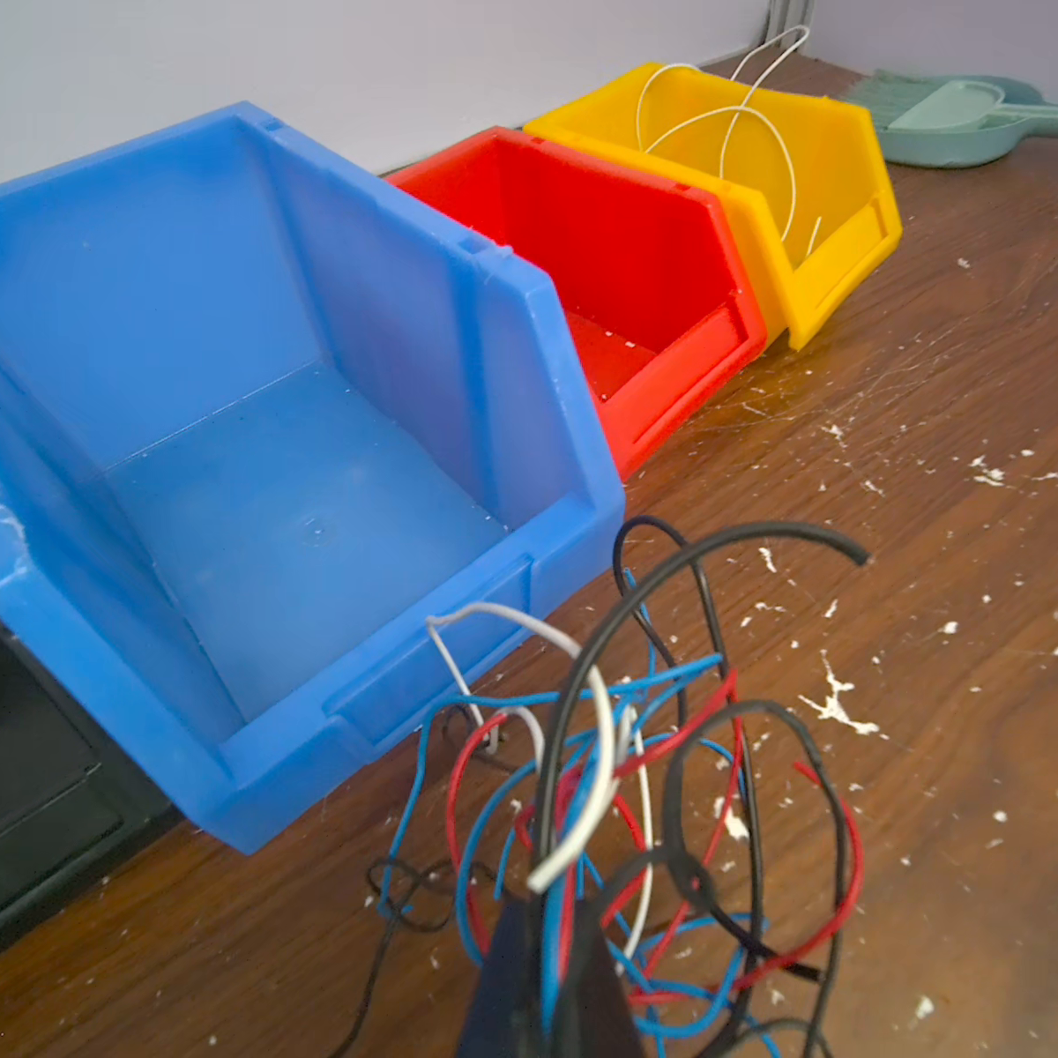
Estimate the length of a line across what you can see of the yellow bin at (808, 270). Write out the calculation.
Physical size ≈ 19.0 cm
Edge pixels: (634, 69), (873, 268)
Apparent size = √((873 - 634)² + (268 - 69)²) = 311 px
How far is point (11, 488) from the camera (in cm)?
14.3
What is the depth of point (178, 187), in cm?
26.0
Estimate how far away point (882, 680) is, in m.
0.220
